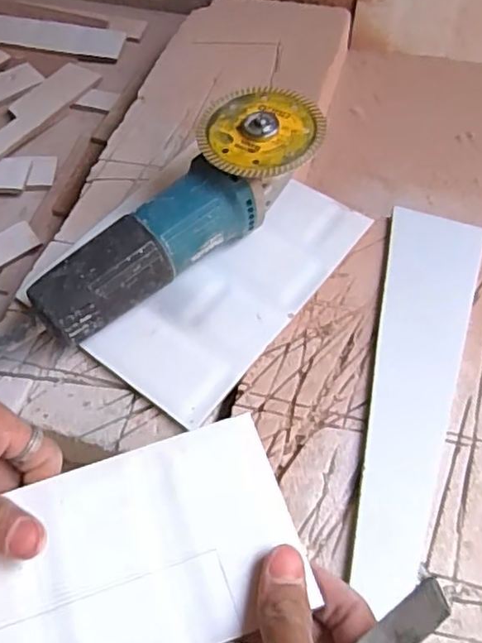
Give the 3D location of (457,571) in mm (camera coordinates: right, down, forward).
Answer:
(134, 155, 412)

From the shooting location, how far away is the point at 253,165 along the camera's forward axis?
1.551 feet

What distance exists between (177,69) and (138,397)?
399mm

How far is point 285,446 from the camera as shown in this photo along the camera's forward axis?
454 millimetres

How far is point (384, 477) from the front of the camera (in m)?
0.44

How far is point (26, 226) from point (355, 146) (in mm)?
379

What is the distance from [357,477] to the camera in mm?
442

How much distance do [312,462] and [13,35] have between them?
70.2 cm

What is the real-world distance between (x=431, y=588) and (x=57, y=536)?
0.17m

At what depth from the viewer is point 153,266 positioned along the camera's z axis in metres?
0.46

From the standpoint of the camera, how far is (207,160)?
48.5 centimetres

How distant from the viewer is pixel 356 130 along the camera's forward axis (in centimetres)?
72.9

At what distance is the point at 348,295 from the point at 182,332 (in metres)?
0.14

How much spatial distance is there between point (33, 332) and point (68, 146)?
1.149 ft

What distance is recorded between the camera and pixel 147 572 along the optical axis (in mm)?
299

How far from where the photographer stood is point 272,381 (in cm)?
47.7

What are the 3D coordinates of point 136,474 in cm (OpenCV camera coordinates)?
(-5.5, 7.7, 32.1)

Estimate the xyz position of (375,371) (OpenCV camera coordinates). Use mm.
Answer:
(99, 35, 481)
